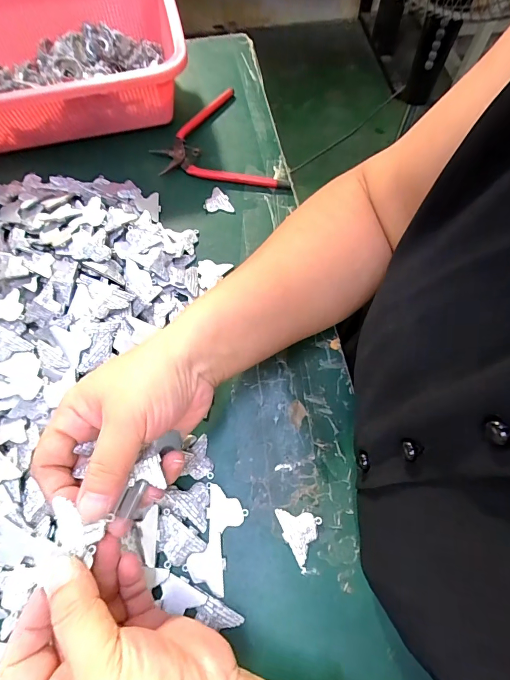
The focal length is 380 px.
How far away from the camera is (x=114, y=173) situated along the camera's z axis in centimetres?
39.5

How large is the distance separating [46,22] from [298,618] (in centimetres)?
62.8

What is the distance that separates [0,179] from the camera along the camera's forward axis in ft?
1.30

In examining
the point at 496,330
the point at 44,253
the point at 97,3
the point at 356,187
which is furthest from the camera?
the point at 97,3

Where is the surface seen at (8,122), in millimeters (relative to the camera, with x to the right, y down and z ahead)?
(-238, -210, 369)

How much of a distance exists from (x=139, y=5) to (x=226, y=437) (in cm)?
48.0

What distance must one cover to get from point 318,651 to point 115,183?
1.390ft

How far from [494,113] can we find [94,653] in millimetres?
294

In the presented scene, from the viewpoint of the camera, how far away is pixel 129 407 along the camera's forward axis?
0.20 m

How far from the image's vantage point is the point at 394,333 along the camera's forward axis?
0.708 feet

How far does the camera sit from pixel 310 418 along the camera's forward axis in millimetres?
290

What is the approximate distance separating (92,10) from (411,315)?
50.2 centimetres

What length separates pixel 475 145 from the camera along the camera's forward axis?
187 millimetres

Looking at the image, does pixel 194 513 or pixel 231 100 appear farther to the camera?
pixel 231 100

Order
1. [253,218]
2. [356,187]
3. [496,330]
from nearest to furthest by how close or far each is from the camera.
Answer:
[496,330] < [356,187] < [253,218]

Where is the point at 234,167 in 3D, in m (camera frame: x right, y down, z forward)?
(-0.021, -0.182, 0.403)

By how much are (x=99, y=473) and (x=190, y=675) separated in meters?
0.10

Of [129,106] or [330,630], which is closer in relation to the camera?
[330,630]

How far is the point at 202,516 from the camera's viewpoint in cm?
26.1

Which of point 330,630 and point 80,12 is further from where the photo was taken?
point 80,12

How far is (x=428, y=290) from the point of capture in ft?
0.65

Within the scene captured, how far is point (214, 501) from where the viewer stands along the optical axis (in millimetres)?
263

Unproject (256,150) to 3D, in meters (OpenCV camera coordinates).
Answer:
(0.002, -0.205, 0.413)
